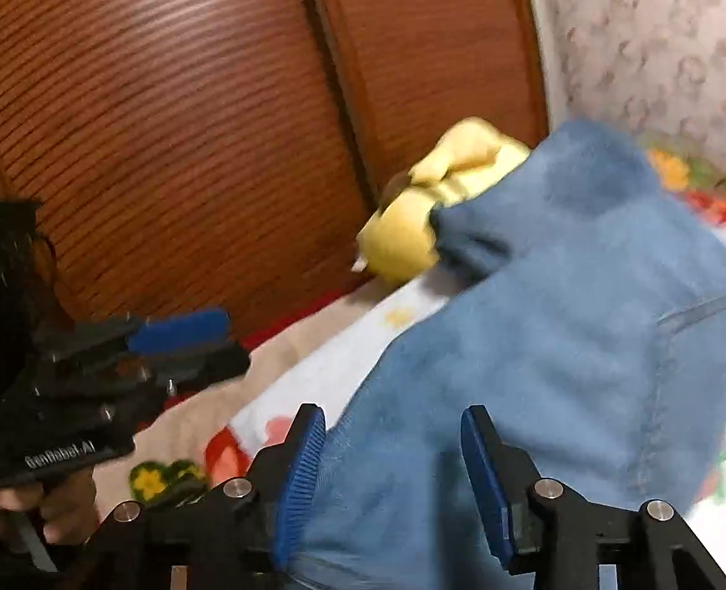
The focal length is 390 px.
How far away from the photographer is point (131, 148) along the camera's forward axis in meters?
0.532

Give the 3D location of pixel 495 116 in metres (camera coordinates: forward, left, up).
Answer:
(0.958, -0.357, 0.505)

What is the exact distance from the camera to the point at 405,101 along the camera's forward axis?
79.0 cm

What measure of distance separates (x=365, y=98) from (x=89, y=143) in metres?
0.537

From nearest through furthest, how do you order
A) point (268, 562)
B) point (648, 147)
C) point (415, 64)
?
point (268, 562) < point (415, 64) < point (648, 147)

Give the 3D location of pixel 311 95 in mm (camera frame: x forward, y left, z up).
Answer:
(690, 107, 393)

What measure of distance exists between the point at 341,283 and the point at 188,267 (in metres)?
0.364

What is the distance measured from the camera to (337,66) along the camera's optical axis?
0.677m

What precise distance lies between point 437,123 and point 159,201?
25.13 inches

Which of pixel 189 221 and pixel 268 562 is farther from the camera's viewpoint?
pixel 189 221

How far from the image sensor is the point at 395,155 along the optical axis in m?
0.831

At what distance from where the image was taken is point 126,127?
51.2cm

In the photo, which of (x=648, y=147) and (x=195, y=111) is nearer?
(x=195, y=111)

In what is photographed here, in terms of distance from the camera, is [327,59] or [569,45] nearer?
[327,59]

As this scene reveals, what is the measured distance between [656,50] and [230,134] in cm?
184.9

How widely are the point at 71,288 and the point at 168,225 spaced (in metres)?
0.216

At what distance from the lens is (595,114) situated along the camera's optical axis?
1636mm

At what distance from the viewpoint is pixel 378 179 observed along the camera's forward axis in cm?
83.4

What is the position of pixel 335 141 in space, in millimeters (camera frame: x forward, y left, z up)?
(762, 61, 319)

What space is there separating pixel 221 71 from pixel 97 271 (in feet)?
1.341

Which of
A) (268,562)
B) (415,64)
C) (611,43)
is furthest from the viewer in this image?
(611,43)

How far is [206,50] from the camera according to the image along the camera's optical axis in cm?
54.1

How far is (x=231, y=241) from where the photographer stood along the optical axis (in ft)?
2.380
